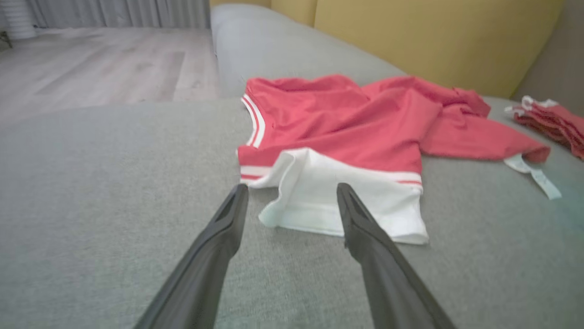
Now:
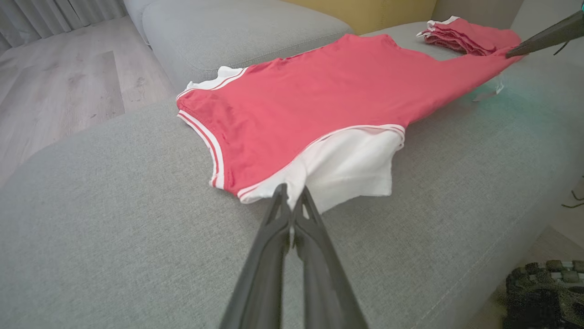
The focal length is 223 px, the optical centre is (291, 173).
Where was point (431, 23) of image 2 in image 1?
[529, 100]
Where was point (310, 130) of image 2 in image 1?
hidden
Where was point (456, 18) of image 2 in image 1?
[555, 103]
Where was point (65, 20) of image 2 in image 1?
[157, 18]
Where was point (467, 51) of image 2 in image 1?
[572, 145]
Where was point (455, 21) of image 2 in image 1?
[555, 106]
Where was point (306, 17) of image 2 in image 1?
[373, 64]
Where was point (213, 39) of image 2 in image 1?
[272, 59]
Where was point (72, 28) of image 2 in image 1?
[160, 26]
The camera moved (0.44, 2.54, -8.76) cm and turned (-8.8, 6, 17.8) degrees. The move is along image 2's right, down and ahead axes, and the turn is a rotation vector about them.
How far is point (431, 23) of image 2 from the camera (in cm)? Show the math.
In image 1: (529, 100)
Lens distortion: too large to triangulate
Depth by eye ~ 42.8 cm
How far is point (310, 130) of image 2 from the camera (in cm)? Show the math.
In image 1: hidden, so can't triangulate
Depth by eye ~ 27.8 cm
